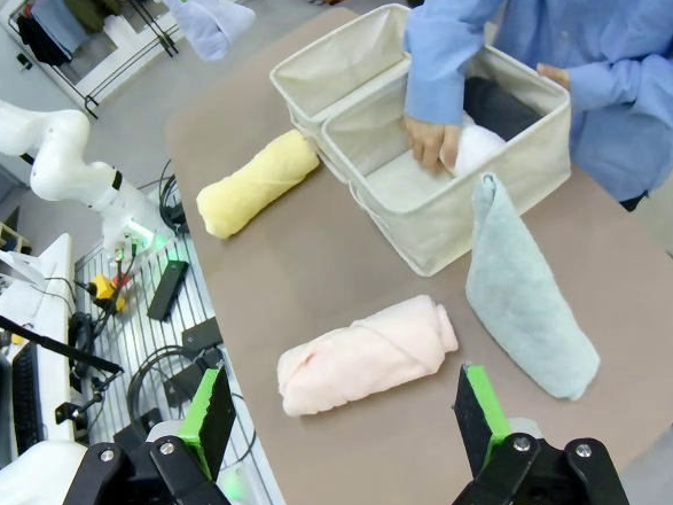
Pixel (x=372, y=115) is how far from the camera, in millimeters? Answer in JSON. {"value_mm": 587}
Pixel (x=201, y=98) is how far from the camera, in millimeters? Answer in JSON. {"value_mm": 1039}
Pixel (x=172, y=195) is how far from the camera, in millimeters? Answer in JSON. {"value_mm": 1068}
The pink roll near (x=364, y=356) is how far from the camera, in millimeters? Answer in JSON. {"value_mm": 447}
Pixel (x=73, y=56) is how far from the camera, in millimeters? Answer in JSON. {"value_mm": 3308}
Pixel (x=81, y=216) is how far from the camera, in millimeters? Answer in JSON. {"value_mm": 2746}
